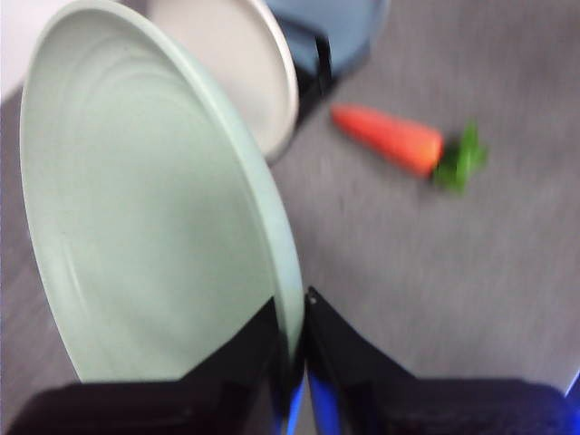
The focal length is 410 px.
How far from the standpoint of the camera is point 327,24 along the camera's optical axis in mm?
475

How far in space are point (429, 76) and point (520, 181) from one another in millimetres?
163

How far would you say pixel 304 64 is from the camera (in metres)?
0.494

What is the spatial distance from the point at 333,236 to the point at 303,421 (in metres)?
0.178

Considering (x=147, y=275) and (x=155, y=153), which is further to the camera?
(x=147, y=275)

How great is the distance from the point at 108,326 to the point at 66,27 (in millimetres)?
140

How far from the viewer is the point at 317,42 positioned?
18.53 inches

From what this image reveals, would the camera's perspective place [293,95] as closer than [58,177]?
No

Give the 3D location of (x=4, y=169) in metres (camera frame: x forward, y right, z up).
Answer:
(0.574, -0.405, 0.067)

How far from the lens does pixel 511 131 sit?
0.437 m

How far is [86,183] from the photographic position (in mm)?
206

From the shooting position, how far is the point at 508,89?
0.457 meters

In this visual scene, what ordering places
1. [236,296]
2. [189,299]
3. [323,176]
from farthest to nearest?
1. [323,176]
2. [189,299]
3. [236,296]

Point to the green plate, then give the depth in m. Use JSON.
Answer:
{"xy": [146, 227], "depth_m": 0.186}

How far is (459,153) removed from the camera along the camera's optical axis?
0.401m

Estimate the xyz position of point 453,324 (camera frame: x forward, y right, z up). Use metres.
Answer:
(0.375, 0.142, -0.097)

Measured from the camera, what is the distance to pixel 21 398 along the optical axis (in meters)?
0.442

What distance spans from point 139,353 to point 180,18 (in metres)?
0.364
